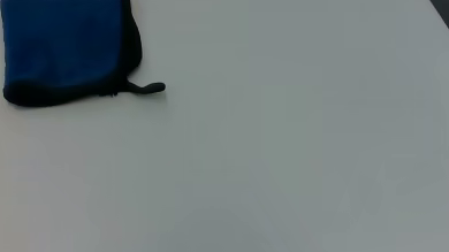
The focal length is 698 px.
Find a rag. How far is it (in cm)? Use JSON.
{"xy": [65, 46], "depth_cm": 59.1}
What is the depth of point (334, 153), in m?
0.553
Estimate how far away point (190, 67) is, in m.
0.597
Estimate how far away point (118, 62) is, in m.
0.583
